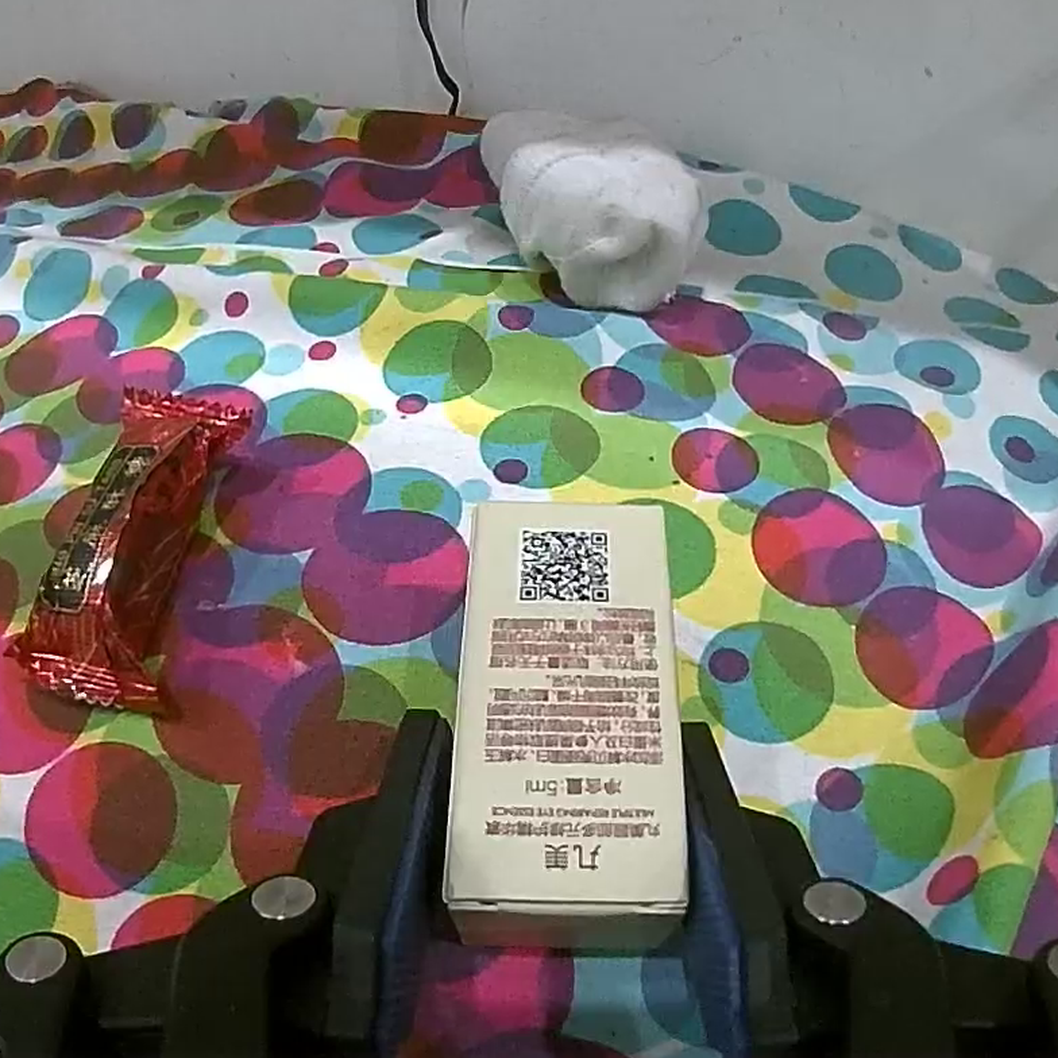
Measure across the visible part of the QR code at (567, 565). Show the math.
Real size ~ 1.3 cm
Edges: (520, 565), (609, 565)
Size in pixels = 609 - 520 = 89 px
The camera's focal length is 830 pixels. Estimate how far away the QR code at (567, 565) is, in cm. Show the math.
Depth = focal length * real size / size in pixels = 830 * 1.3 / 89 = 12.1 cm
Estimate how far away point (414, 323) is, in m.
0.194
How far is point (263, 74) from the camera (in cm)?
26.2
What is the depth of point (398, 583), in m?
0.151
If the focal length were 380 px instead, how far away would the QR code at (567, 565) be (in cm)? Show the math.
Depth = focal length * real size / size in pixels = 380 * 1.3 / 89 = 5.6 cm
